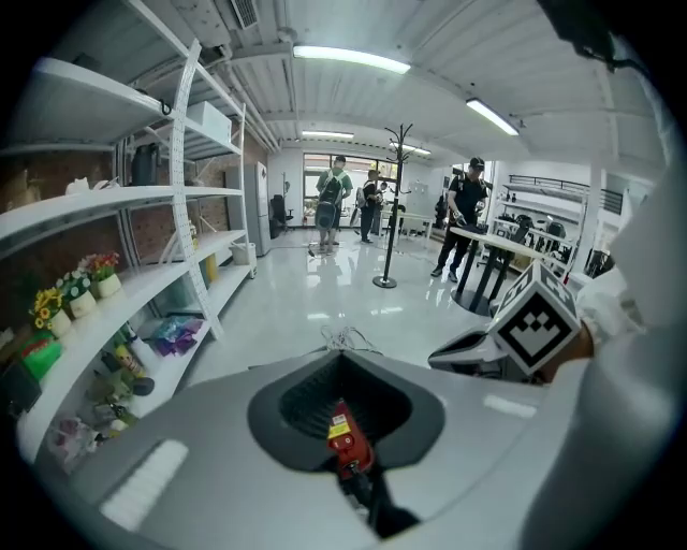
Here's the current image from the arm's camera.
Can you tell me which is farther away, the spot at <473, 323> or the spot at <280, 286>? the spot at <280, 286>
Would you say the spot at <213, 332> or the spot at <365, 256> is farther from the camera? the spot at <365, 256>
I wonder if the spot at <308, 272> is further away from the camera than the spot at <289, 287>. yes
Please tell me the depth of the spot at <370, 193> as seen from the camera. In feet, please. ~9.9 ft
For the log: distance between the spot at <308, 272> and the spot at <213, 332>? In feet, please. ~4.2 ft
